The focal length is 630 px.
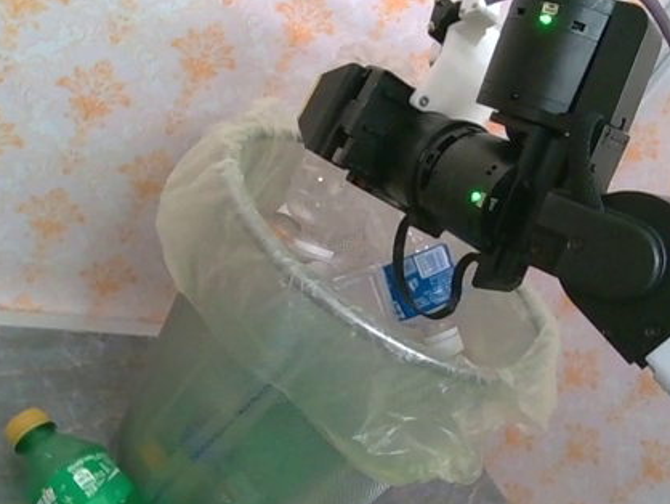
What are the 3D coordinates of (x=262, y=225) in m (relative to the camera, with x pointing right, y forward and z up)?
(-0.040, 0.350, 0.014)

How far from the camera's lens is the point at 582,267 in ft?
0.870

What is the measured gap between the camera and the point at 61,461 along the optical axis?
16.97 inches

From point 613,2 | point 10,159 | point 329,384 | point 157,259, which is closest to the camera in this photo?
point 613,2

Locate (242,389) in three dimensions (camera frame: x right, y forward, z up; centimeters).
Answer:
(-5.7, 38.4, -8.5)

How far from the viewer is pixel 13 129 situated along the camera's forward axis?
51.9 cm

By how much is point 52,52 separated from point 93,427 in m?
0.305

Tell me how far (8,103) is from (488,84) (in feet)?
1.265

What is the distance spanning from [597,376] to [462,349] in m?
0.327

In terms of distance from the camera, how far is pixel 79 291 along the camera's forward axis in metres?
0.642

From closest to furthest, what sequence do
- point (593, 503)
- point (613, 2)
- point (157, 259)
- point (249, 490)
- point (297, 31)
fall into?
point (613, 2) → point (249, 490) → point (297, 31) → point (157, 259) → point (593, 503)

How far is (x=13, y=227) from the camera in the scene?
570 mm

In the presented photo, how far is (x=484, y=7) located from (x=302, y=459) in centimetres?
29.2

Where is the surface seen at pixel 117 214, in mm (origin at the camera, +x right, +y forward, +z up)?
(-207, 609, 35)

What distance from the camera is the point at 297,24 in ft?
1.869

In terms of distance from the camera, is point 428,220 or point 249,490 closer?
point 428,220

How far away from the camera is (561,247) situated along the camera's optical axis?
27.3 centimetres

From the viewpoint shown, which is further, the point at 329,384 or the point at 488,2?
the point at 488,2

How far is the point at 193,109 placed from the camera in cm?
57.8

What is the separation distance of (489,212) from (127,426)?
349 mm

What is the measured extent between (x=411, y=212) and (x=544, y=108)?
0.099 metres

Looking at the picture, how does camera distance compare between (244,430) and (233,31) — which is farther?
(233,31)

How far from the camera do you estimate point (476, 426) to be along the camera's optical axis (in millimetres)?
363
